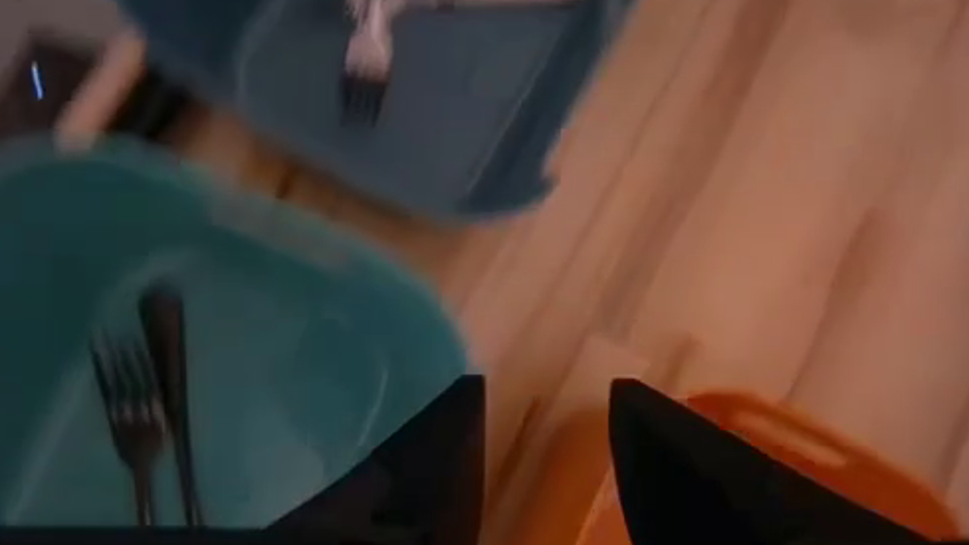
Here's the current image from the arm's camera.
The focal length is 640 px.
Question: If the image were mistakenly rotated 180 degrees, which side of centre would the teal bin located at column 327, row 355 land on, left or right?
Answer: Right

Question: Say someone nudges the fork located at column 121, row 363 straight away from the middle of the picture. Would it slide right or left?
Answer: Left

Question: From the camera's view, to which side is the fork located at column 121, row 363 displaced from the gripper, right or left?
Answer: Left

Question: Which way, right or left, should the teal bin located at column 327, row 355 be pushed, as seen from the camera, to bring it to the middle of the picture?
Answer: Right

